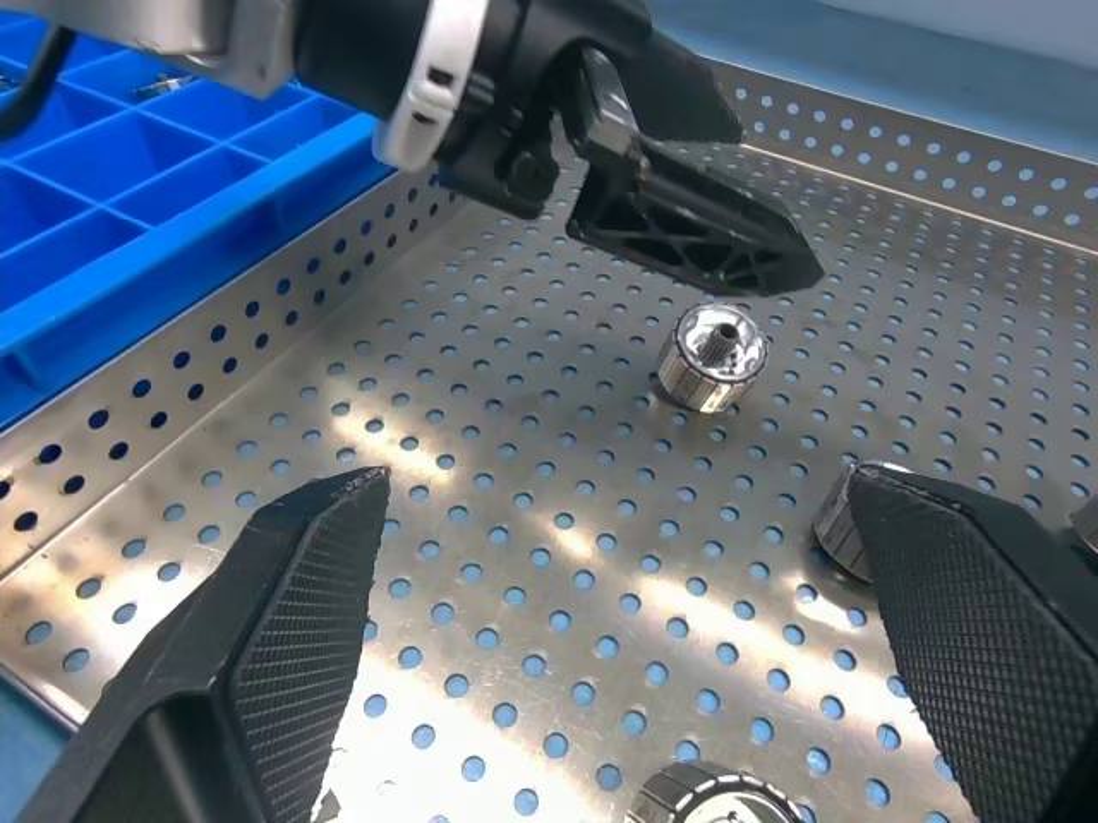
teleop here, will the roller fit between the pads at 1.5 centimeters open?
No.

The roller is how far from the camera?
25.5 centimeters.

